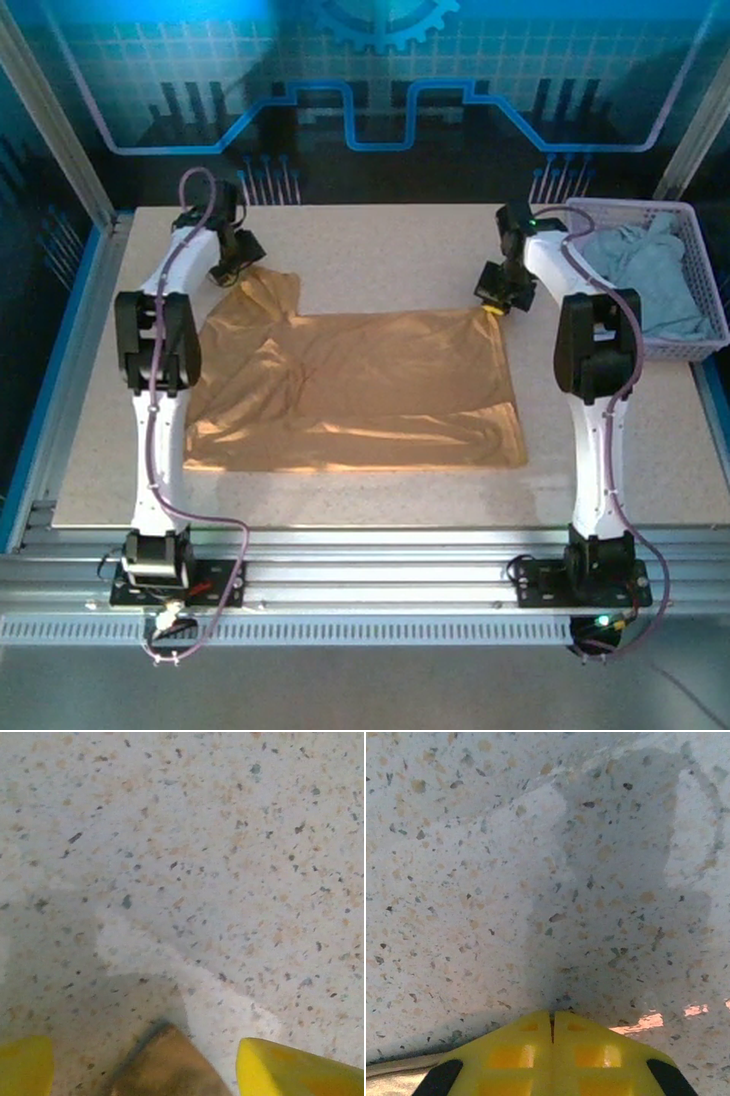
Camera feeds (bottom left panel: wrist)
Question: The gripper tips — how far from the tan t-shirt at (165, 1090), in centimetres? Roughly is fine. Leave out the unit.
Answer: 3

